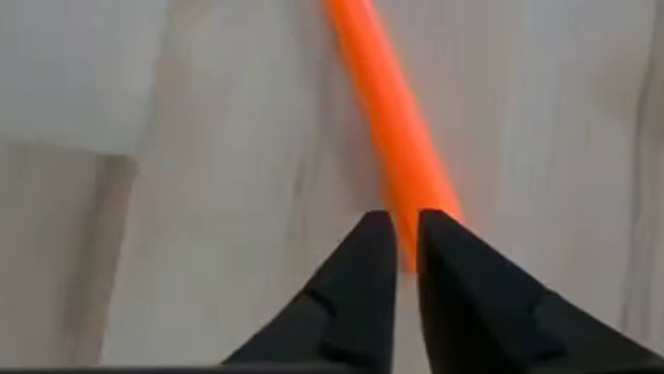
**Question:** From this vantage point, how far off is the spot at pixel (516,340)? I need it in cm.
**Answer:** 6.3

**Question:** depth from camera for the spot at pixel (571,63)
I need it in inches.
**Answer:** 5.9

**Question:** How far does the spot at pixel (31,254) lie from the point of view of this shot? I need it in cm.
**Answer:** 15.4

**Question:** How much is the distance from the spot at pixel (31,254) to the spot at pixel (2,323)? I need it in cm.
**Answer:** 1.8

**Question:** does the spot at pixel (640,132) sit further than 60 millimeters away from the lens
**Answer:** yes

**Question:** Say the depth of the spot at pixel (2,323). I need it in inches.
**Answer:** 6.1

